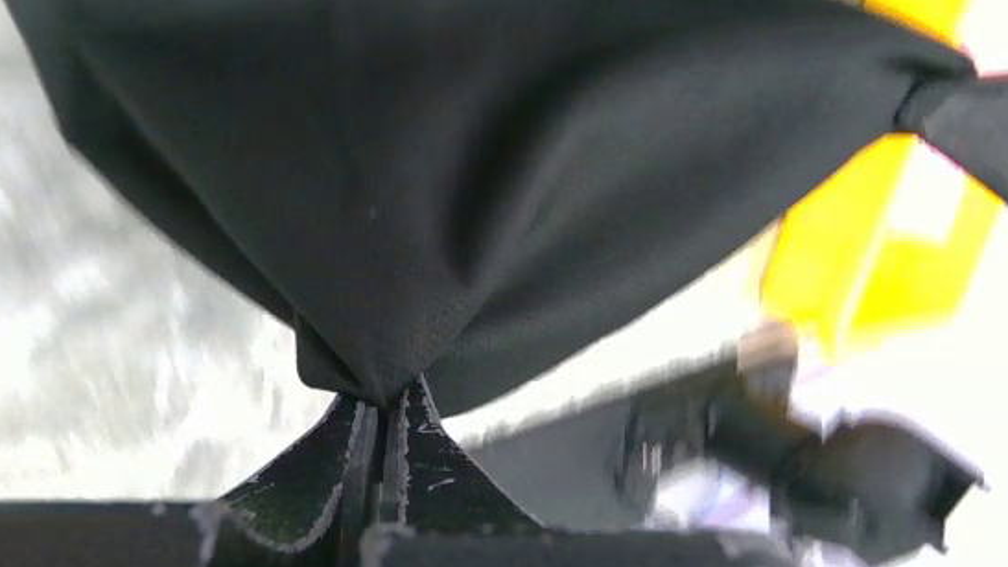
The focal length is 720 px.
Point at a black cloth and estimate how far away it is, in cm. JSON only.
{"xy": [360, 61], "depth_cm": 21.8}
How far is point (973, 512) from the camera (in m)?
0.380
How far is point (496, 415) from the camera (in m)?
0.370
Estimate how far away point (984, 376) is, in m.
0.619
